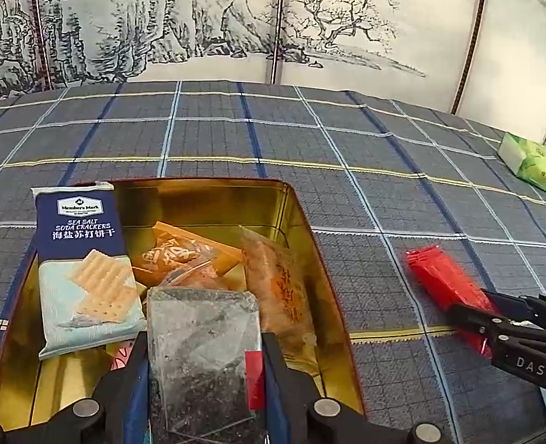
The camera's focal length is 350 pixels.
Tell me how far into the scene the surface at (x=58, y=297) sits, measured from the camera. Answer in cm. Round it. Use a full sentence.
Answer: The depth of the surface at (x=58, y=297) is 15 centimeters.
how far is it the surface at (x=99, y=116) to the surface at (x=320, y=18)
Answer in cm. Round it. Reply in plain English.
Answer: Straight-line distance, the surface at (x=99, y=116) to the surface at (x=320, y=18): 51 centimeters.
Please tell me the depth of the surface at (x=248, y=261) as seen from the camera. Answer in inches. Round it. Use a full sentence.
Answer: The estimated depth of the surface at (x=248, y=261) from the camera is 9 inches.
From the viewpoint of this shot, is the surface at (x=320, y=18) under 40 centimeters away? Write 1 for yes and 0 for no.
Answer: 0
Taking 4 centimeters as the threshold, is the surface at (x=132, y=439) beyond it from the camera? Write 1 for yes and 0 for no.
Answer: 1
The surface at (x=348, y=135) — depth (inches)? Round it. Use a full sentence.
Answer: Seen from the camera, the surface at (x=348, y=135) lies at a depth of 19 inches.
